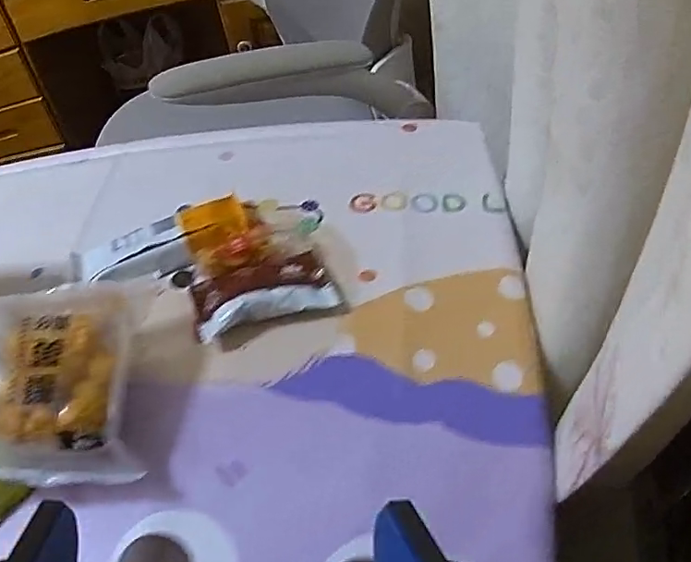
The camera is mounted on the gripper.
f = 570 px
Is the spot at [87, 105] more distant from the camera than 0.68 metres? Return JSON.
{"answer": true}

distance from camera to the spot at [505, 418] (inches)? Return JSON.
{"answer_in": 11.1}

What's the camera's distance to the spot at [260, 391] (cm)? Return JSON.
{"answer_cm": 30.2}

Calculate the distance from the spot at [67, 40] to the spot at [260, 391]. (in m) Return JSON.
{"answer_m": 1.452}

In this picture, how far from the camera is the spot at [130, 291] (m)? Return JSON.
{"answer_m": 0.302}

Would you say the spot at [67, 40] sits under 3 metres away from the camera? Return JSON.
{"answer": true}

